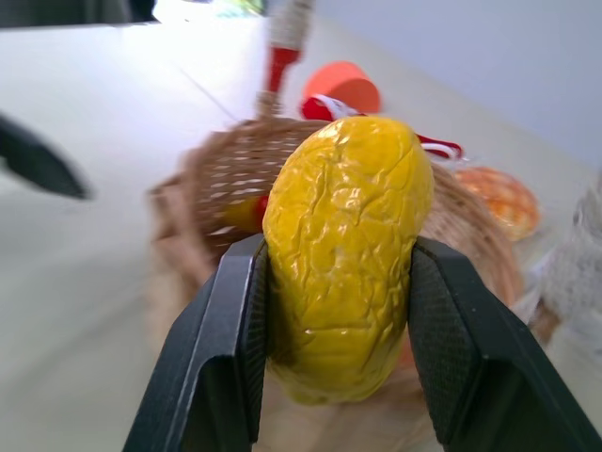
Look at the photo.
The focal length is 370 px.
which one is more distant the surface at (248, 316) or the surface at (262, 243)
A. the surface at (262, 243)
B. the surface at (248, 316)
A. the surface at (262, 243)
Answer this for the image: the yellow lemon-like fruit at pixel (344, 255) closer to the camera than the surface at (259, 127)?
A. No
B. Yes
B. Yes
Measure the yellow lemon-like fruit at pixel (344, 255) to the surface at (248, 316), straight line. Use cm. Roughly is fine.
3 centimetres
